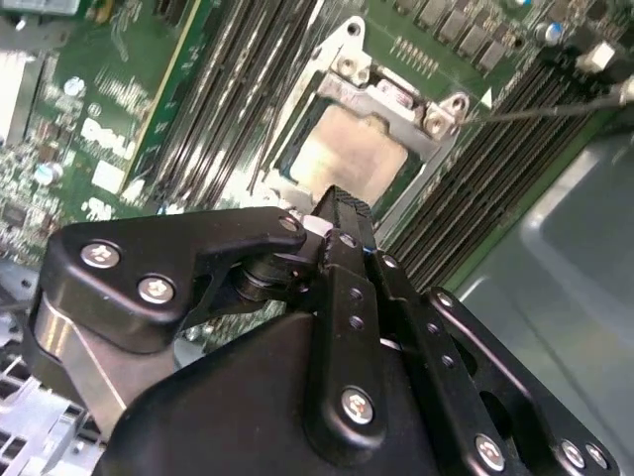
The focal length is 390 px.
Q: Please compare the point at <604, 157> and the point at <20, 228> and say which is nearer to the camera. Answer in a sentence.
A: From the camera's viewpoint, the closer of the point at <604, 157> and the point at <20, 228> is the point at <604, 157>.
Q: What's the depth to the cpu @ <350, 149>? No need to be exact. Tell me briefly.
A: Along the camera's viewing axis, the cpu @ <350, 149> is 177mm out.
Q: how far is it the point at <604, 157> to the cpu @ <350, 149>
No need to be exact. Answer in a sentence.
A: Going straight from the point at <604, 157> to the cpu @ <350, 149> covers 116mm.
